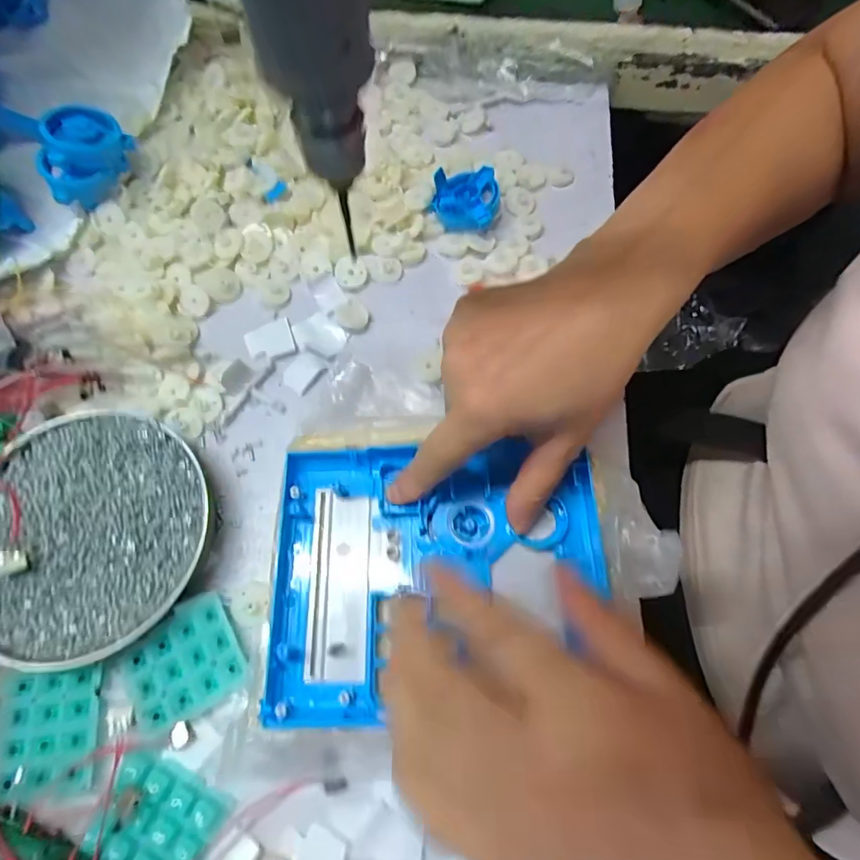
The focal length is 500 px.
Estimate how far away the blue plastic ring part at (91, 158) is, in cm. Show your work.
Edge pixels: (86, 107), (86, 211)
Physical size ≈ 7.4 cm
Apparent size = 211 − 107 = 104 px
Depth = focal length × physical size / apparent size = 500 × 7.4 / 104 = 35.6 cm
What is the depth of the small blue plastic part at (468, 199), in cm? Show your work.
Edge pixels: (428, 206), (499, 206)
Physical size ≈ 5.3 cm
Apparent size = 499 − 428 = 71 px
Depth = focal length × physical size / apparent size = 500 × 5.3 / 71 = 37.3 cm
